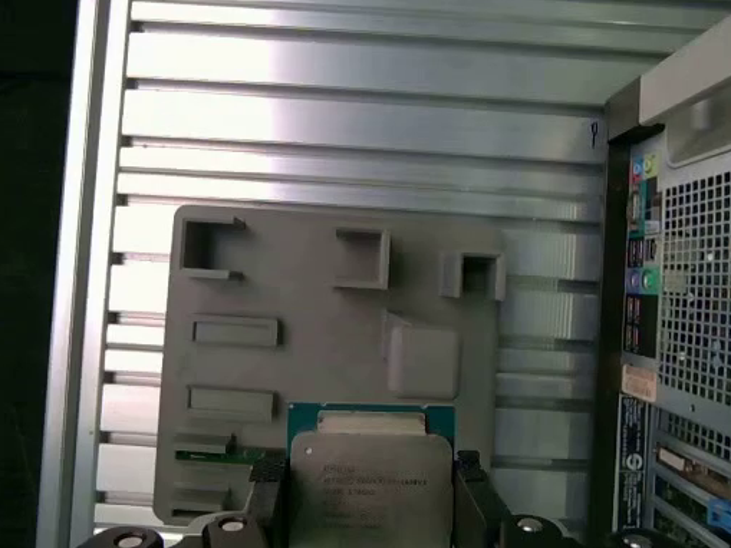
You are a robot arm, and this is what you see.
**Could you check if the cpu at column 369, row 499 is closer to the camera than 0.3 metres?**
yes

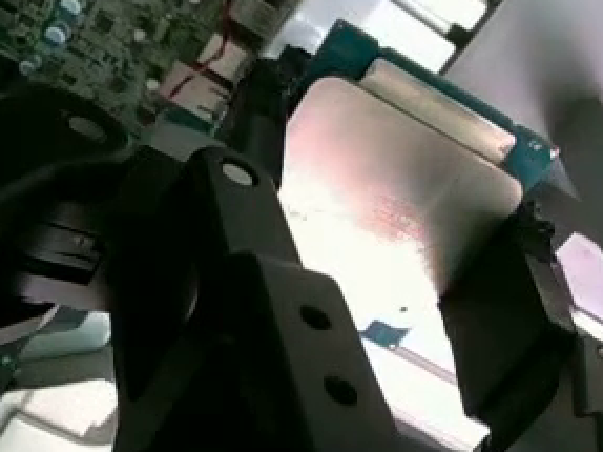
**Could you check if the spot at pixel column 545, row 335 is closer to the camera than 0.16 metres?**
yes

